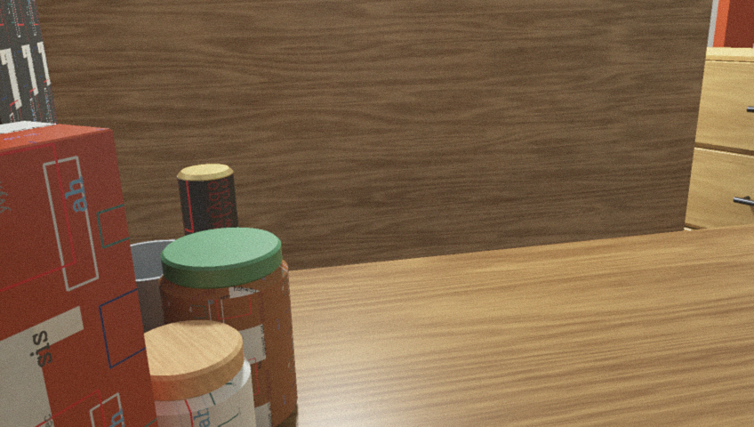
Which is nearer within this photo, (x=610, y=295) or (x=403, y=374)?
(x=403, y=374)

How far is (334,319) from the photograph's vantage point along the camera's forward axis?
1.934ft

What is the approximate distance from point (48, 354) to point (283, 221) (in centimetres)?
75.8

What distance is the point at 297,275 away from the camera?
0.694m

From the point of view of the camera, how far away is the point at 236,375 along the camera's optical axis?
1.119ft

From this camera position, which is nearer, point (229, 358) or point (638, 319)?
point (229, 358)

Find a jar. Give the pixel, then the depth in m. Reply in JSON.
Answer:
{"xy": [242, 300], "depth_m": 0.390}

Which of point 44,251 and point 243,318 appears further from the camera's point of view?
point 243,318

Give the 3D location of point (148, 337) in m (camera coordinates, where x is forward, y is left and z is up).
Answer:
(0.353, 0.128, -0.070)

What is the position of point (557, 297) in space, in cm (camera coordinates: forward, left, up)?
(62.2, -18.0, -8.4)

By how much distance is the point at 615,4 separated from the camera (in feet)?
3.290

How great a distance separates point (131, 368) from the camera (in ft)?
0.899

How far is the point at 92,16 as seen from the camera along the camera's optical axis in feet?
2.810

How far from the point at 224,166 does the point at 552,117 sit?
0.620 m

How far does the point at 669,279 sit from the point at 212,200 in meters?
0.474

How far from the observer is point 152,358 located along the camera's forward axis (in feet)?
1.083

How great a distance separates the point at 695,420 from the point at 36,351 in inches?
16.11

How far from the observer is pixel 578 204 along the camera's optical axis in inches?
43.06
